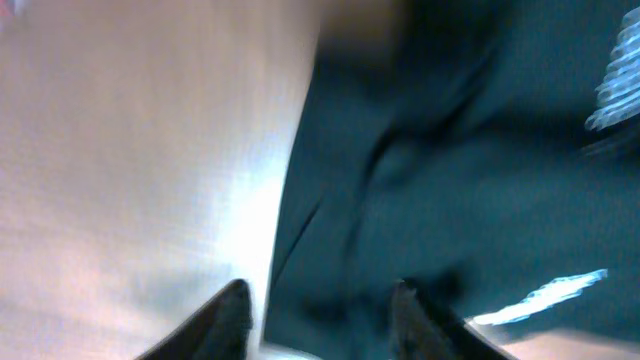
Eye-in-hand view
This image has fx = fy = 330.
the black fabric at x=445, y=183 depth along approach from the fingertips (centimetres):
9
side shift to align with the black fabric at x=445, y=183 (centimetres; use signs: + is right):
7
